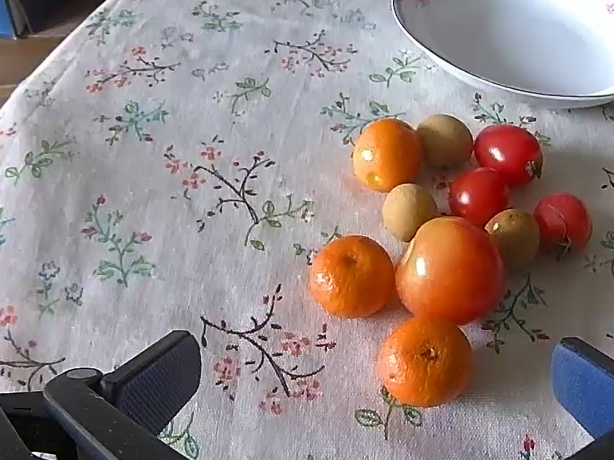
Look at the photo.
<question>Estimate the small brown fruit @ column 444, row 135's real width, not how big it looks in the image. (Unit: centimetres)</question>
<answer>2.5cm</answer>
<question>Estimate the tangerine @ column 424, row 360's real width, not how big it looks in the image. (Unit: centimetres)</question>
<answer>3.3cm</answer>
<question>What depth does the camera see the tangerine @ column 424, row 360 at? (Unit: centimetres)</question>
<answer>18.3cm</answer>
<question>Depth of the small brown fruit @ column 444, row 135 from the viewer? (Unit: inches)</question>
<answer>10.4in</answer>
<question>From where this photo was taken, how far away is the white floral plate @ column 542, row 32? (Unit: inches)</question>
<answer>14.1in</answer>
